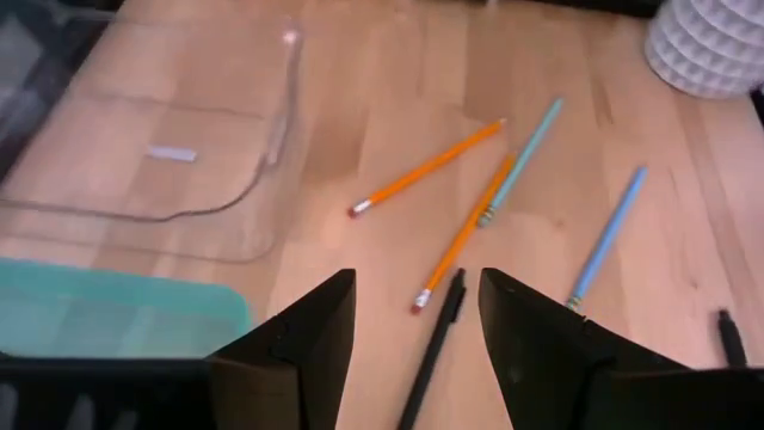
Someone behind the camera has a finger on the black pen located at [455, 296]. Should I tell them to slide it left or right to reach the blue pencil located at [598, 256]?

right

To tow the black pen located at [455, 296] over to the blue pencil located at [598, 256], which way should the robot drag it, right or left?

right

